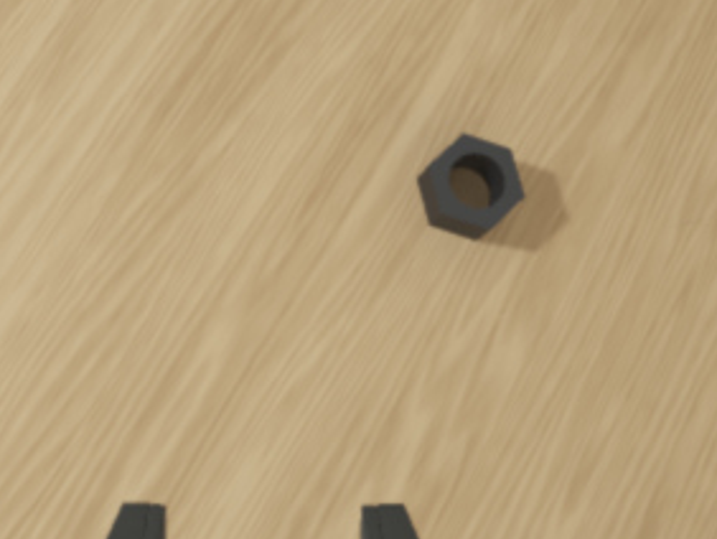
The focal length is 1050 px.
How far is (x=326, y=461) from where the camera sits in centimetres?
36.4

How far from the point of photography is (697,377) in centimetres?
40.0

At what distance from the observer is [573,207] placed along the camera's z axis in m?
0.405

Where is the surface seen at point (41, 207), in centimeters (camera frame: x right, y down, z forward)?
(-11.1, -2.2, 36.2)

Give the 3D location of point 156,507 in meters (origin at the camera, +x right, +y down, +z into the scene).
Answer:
(-0.030, 0.035, 0.153)

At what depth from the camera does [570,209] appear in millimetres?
404

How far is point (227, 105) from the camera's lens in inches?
15.15

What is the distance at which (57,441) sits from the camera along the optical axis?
346 mm

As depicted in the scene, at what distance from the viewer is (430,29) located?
1.342 feet

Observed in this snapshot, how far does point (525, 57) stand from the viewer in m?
0.415

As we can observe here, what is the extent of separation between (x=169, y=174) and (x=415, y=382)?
0.116 meters
